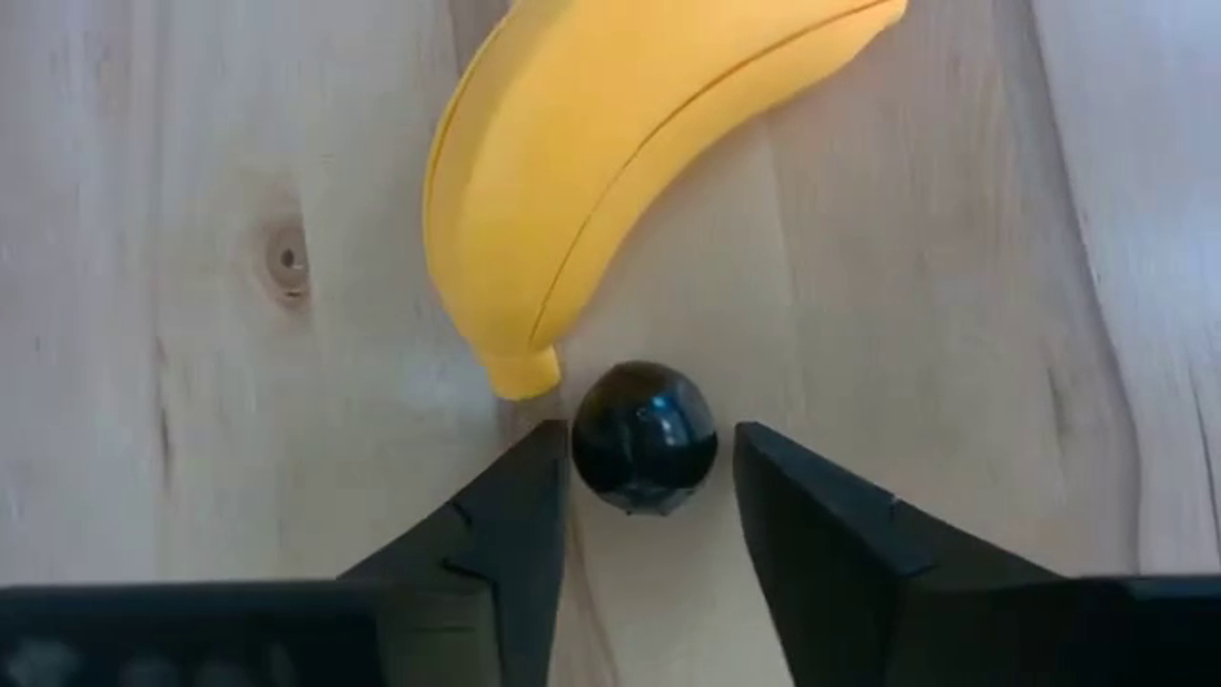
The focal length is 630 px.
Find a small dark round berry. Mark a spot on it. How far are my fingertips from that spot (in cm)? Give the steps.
Where the fingertips would meet: at (668, 447), depth ≈ 10.9 cm
Small dark round berry: at (641, 437), depth ≈ 9.4 cm
Forward = object depth - fingertip depth = 9.4 - 10.9 = -1.5 cm
Right of the fingertips ≈ -0.5 cm
Down from the fingertips ≈ -0.4 cm
Total distance = √(forward² + right² + down²) = √((-1.5)² + (-0.5)² + (-0.4)²) = 1.6 cm
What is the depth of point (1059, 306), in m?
0.112
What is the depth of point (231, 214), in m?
0.117
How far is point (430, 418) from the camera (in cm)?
11.5
